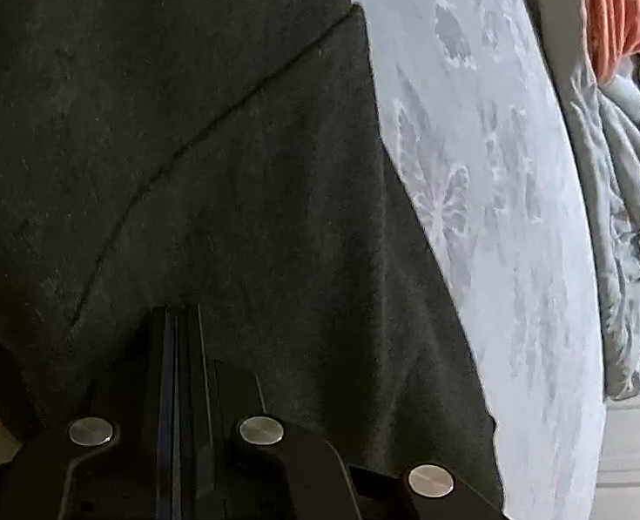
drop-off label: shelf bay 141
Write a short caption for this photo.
Dark cloth spread over a pale patterned bed
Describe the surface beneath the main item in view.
It is lying on a bed or mattress with a pale grey and white leaf-patterned cover.
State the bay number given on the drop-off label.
The drop-off label gives shelf bay 141.
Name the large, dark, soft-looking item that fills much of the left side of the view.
A dark grey cloth or blanket
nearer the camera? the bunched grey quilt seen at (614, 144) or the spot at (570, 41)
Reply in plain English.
The closer one is the spot at (570, 41).
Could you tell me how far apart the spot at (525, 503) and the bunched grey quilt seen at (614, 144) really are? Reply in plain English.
approx 1.06 meters
